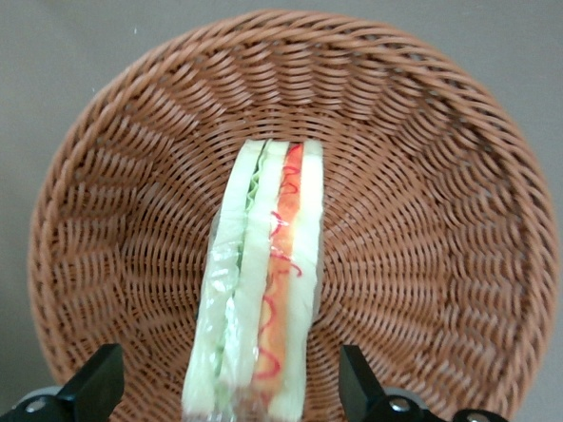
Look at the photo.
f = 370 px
1. Find a sandwich. Give the pixel, then the depth in millimetres.
(263, 285), 156 mm
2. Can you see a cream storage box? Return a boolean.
false
